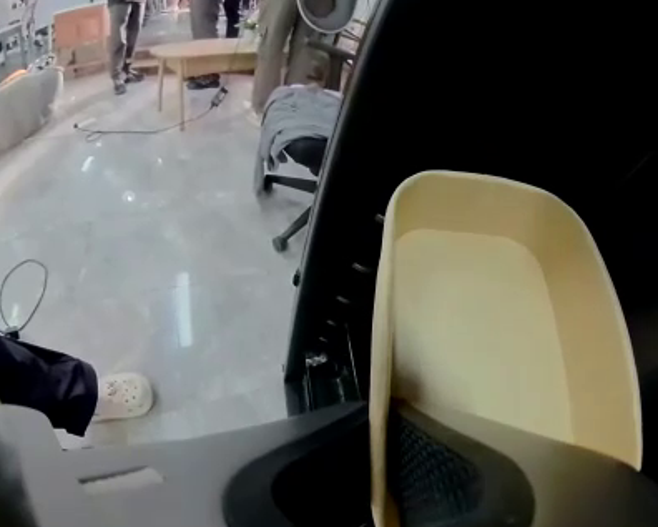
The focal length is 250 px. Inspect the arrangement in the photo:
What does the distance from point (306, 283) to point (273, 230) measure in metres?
0.824

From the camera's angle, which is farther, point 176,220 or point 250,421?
point 176,220

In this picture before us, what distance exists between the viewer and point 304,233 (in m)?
1.075

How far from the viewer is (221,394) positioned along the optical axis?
653mm

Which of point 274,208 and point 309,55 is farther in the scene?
point 309,55

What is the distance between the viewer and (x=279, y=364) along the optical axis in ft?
2.400

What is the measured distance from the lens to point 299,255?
3.294 feet

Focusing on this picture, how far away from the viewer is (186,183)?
3.825 ft

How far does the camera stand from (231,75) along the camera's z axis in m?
2.069

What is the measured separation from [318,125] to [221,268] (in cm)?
58.2

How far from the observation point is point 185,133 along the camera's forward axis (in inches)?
57.11

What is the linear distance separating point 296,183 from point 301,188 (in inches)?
1.26

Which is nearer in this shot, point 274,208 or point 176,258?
point 176,258

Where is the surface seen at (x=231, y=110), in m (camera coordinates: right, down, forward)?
(-0.742, -1.094, 1.706)

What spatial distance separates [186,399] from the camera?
2.068ft

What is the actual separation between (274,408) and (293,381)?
0.344 ft

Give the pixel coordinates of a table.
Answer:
(203, 54)

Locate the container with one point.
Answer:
[502, 320]

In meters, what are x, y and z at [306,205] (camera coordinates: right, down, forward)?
(-0.108, -0.270, 1.184)
